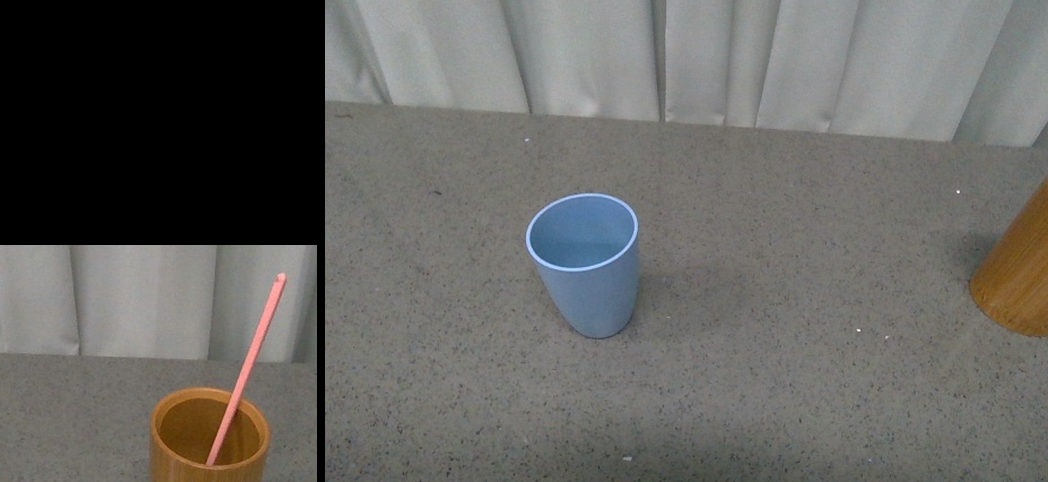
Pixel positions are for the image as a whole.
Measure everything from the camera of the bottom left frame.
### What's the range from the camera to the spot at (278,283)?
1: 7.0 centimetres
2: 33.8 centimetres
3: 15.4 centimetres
2

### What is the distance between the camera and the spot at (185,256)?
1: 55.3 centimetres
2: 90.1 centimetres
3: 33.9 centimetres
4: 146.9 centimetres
1

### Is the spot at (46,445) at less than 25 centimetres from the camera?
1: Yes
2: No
2

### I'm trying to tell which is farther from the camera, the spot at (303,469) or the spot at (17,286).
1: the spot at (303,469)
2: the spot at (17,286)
2

